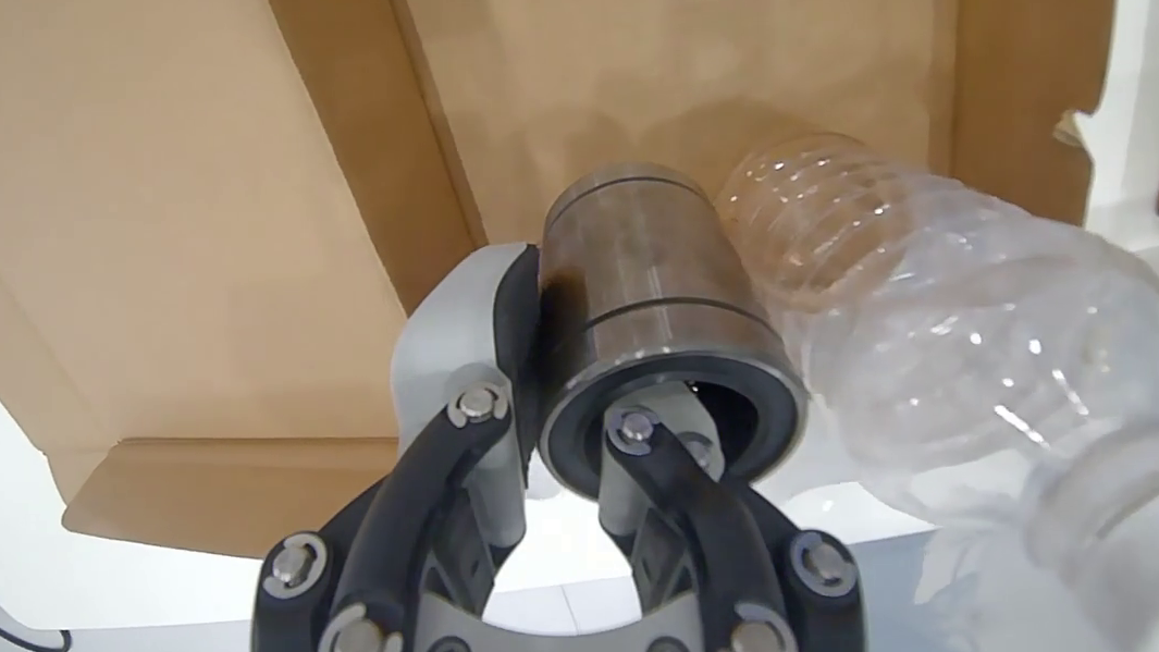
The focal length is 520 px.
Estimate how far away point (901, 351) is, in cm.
9.7
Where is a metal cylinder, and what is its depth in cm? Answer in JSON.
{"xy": [644, 284], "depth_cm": 11.6}
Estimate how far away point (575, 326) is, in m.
0.12
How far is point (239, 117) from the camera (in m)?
0.15
